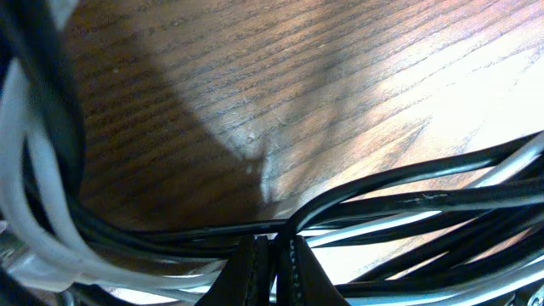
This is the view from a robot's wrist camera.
What's farther from the viewpoint: pixel (x=58, y=178) or pixel (x=527, y=121)? Answer: Pixel (x=527, y=121)
What's farther from the viewpoint: pixel (x=509, y=94) or pixel (x=151, y=143)? Answer: Pixel (x=509, y=94)
Distance of pixel (x=467, y=266) relative to pixel (x=527, y=121) in mm? Answer: Around 143 mm
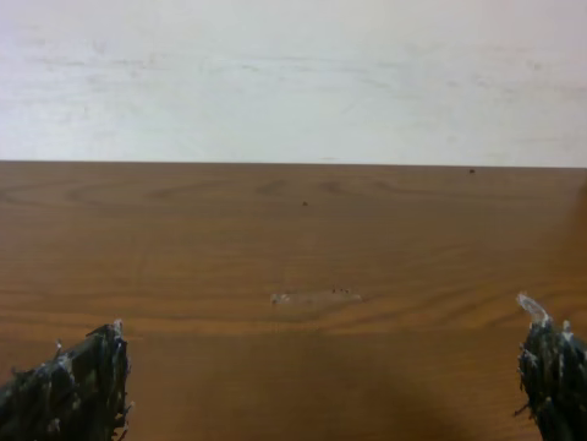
What's farther from the viewpoint: pixel (x=327, y=134) or pixel (x=152, y=259)? Answer: Pixel (x=327, y=134)
What's farther from the viewpoint: pixel (x=421, y=72) or pixel (x=93, y=211)? Answer: Pixel (x=421, y=72)
Distance of pixel (x=421, y=72) relative to pixel (x=354, y=60) in mm? Answer: Around 101 mm
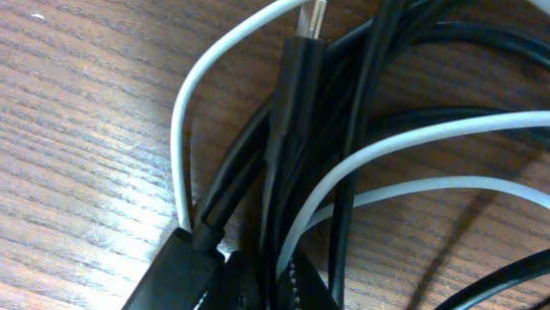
Distance of pixel (x=116, y=119) relative to pixel (x=546, y=13) in mm? Answer: Around 110 mm
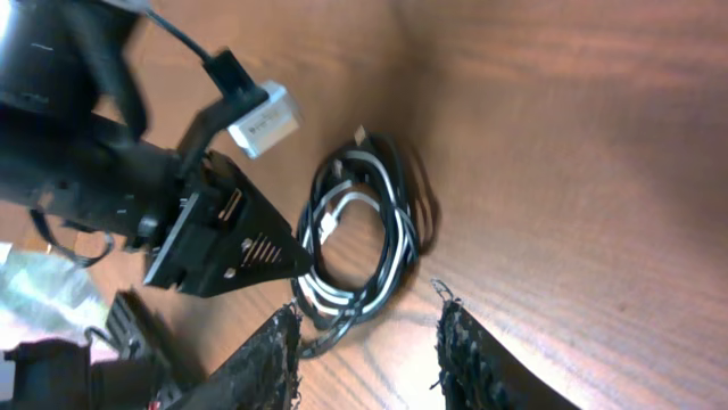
Distance of pixel (x=374, y=319) relative to pixel (x=430, y=268) in mm? Answer: Around 64 mm
